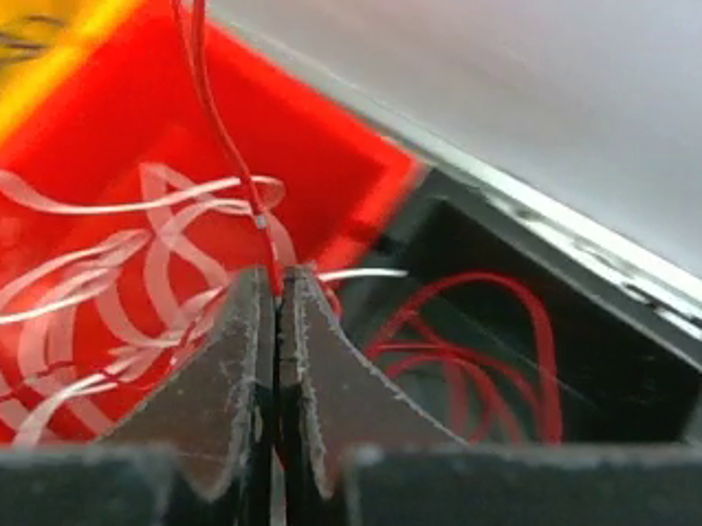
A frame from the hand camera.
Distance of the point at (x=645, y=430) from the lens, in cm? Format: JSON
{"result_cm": 31.1}

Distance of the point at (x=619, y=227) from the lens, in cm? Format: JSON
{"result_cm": 42.2}

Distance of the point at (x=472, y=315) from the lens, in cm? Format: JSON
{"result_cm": 34.7}

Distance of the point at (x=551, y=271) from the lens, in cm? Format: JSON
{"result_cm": 28.3}

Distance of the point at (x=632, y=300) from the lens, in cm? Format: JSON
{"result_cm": 28.1}

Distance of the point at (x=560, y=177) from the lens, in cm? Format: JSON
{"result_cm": 41.0}

